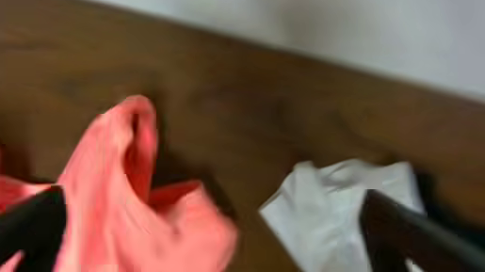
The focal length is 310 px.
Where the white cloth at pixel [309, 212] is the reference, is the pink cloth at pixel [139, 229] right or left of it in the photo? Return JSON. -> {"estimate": "left"}
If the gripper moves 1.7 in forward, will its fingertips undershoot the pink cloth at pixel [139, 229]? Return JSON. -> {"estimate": true}
